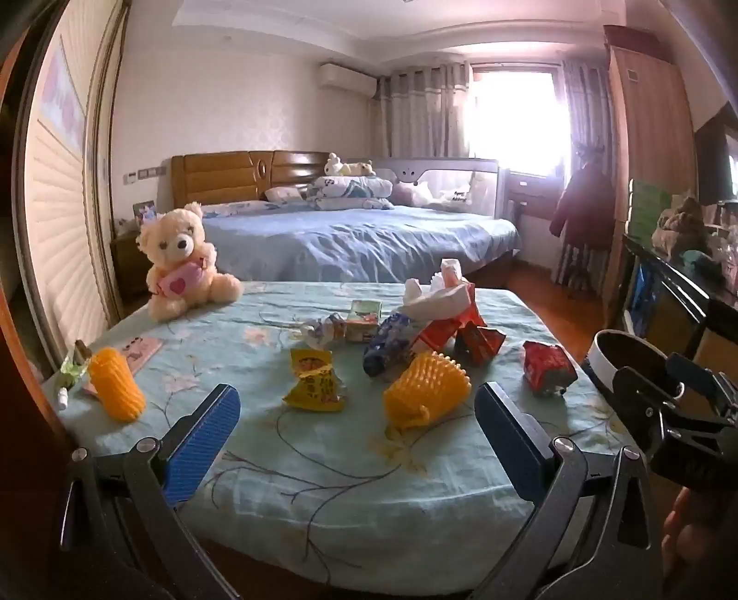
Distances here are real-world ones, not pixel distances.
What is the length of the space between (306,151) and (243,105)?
2.893ft

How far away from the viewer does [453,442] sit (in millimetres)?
230

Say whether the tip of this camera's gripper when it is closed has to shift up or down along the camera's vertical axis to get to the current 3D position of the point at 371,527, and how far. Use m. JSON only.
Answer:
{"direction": "down", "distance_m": 0.127}

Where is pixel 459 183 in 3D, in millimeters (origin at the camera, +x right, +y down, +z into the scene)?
(841, -975, 2067)

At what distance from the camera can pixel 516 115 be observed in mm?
2071

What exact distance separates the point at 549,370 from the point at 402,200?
7.843ft

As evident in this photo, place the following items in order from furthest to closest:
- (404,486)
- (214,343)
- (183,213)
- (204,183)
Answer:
(204,183), (183,213), (214,343), (404,486)

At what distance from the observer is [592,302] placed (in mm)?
1759

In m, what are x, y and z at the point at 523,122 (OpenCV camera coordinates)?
(1.677, -1.804, 2.049)

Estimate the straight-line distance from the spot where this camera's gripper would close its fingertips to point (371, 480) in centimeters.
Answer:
12.8

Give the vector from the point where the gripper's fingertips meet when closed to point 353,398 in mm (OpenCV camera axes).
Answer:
(-2, 67, 166)

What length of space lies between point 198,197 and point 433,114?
2.561 meters

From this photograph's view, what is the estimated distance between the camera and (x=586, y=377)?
29.2cm

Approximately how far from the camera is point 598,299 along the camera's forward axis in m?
1.809

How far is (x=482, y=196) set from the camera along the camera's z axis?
1929mm

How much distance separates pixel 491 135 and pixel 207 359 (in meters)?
3.152

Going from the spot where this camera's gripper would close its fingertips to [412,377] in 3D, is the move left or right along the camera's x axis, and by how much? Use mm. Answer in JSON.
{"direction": "right", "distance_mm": 52}

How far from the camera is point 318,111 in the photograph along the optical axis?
2677 mm

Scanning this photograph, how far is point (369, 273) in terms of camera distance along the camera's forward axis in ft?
2.498

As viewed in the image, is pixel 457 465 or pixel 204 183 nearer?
pixel 457 465

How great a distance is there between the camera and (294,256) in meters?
0.725

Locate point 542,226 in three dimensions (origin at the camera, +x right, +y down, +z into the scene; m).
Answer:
(1.796, -0.736, 2.243)

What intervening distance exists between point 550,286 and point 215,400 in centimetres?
262.3

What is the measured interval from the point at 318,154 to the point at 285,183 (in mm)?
568

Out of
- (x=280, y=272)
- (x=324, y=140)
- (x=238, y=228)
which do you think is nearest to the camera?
(x=280, y=272)

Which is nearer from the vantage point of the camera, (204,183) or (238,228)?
(238,228)

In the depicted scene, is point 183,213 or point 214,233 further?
point 214,233
